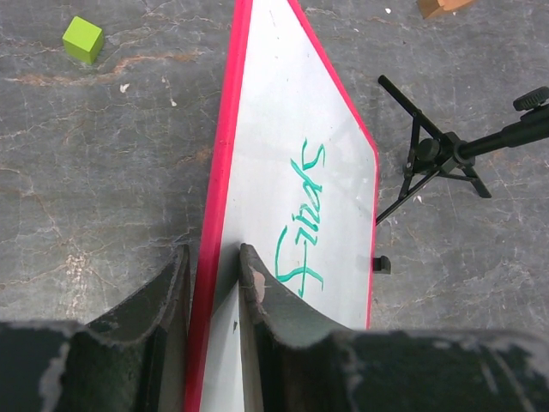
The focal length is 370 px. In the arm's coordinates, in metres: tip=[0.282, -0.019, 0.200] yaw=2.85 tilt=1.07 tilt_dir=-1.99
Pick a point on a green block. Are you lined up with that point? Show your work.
Green block: pixel (83, 38)
Going straight down, the gripper lands at: (167, 263)
Offset right in the image ≈ -0.078 m
Offset up in the image ≈ 0.192 m
Image right, in the arm's axes = (cos(yaw), sin(yaw)) = (cos(2.85), sin(2.85)) = (-0.958, 0.287)
Image up, in the arm's axes = (-sin(yaw), cos(yaw)) = (-0.287, -0.958)
Move = offset right × image right + offset up × image up = -0.078 × (-0.958, 0.287) + 0.192 × (-0.287, -0.958) = (0.020, -0.206) m
Goal = tip + move = (0.282, -0.019) + (0.020, -0.206) = (0.302, -0.225) m
Length of the move = √(0.020² + (-0.206)²) = 0.207 m
Lined up (within 0.02 m)? 0.207 ≥ 0.02, so no
